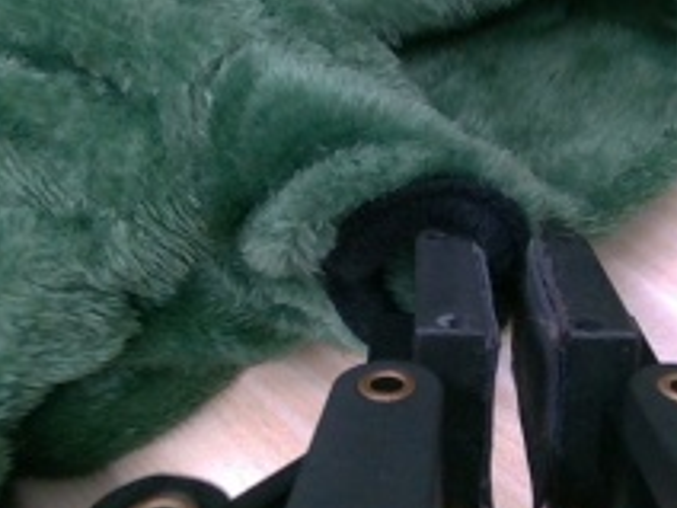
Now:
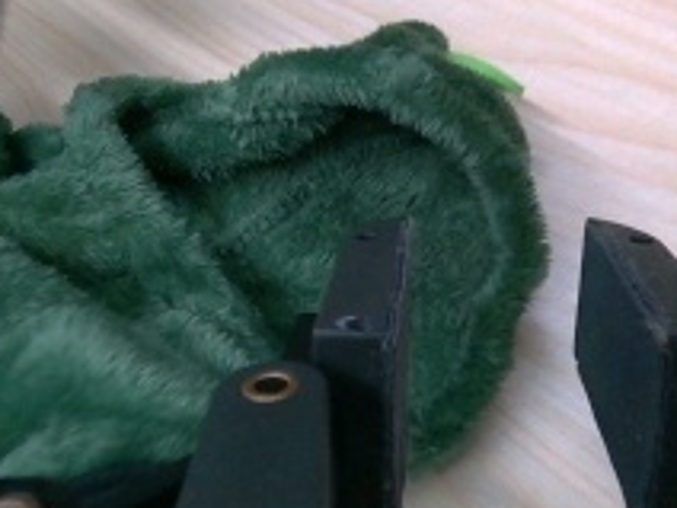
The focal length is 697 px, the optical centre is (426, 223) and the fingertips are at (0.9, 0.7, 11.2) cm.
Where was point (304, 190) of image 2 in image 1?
[452, 62]
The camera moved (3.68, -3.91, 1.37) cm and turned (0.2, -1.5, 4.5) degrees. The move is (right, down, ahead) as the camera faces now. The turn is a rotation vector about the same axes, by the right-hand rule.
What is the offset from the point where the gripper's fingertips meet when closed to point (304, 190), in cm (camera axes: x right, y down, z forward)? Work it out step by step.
Match in image 1: (452, 62)
Lens distortion: small
Corrected for the turn = (452, 62) rotated by (-0.2, 1.5, -4.5) degrees = (458, 62)
Shift in x = 458 - 304 = 154 px
Pixels from centre = 458 - 426 = 32 px
Depth = (focal length * move right - pixels from centre * move ahead) / shift = (697 * 3.68 - 32 * 1.37) / 154 = (2564.96 - 43.84) / 154 = 2521.12 / 154 = 16.4 cm
Right of the camera = (x - centre x) * depth / focal length = (304 - 426) * 16.4 / 697 = -2.9 cm
Down from the camera = (y - centre y) * depth / focal length = (190 - 223) * 16.4 / 697 = -0.8 cm
From the fingertips = (right, down, depth) - fingertips = (-2.9, -0.8, 16.4) - (0.9, 0.7, 11.2) = (-3.8, -1.5, 5.2) cm
Between the fingers? no
